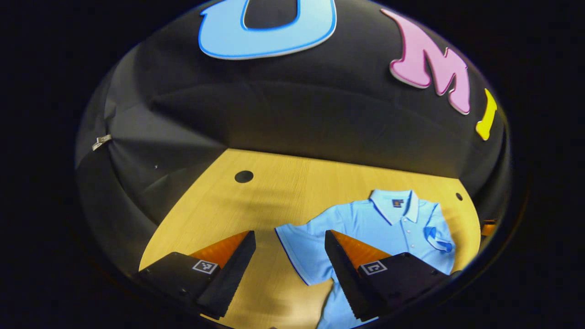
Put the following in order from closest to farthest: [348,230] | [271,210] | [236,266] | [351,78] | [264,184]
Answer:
[236,266] → [351,78] → [348,230] → [271,210] → [264,184]

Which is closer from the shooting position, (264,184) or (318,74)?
(318,74)

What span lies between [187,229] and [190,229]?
1.1cm

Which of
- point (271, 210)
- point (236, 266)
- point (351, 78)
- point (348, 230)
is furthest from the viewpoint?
point (271, 210)

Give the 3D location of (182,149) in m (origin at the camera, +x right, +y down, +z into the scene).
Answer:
(-0.377, -0.076, 0.397)

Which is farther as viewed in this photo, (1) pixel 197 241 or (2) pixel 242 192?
(2) pixel 242 192

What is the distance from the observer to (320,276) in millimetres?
176

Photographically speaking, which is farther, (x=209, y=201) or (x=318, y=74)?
(x=209, y=201)

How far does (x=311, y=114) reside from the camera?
299mm

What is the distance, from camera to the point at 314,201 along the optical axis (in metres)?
0.332

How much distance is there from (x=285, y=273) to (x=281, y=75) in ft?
1.339

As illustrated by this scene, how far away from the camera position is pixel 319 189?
363mm

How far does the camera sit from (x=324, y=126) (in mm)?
324

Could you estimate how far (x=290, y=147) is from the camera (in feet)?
1.372

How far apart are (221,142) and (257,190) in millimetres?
227

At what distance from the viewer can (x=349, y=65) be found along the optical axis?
0.614ft

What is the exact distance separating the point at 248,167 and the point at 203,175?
0.153 m

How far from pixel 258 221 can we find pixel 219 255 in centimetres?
20.2

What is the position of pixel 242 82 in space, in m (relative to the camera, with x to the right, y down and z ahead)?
(-0.103, -0.206, 0.243)

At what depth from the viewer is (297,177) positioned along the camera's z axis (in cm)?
39.9

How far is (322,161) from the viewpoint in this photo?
46.0cm

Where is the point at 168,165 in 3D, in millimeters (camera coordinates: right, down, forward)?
(-470, -13, 410)

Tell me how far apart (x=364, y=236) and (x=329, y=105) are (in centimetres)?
31.5
